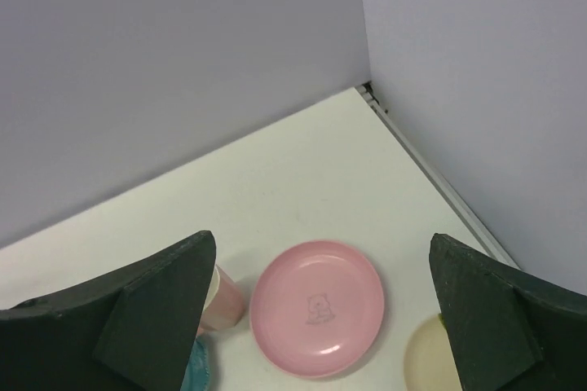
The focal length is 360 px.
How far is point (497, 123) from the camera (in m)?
0.451
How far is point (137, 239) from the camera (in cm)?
67.0
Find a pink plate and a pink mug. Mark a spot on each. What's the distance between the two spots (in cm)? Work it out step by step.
Pink plate: pixel (317, 296), depth ≈ 53.6 cm
Pink mug: pixel (223, 305), depth ≈ 47.8 cm
Gap in the image plane ≈ 12.5 cm
Depth gap = 53.6 − 47.8 = 5.8 cm
Straight-line distance = √(gap in the image plane² + depth gap²) = √(12.5² + 5.8²) = 13.8 cm
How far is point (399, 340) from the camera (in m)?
0.486
